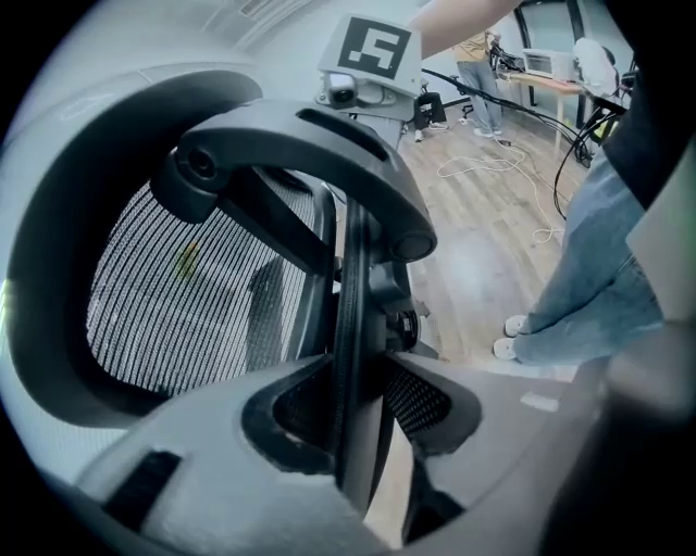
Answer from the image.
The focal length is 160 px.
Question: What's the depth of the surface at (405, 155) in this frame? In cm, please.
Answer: It's roughly 181.4cm from the lens.

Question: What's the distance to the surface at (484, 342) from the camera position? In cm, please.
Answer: The depth is 71.3cm.

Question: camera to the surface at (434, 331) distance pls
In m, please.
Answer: Estimated at 0.892m.

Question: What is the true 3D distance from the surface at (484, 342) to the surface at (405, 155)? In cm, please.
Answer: The distance is about 224.1cm.

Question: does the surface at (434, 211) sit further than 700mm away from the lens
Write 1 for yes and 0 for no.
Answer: 1

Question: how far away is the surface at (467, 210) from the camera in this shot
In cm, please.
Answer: Roughly 109.0cm.

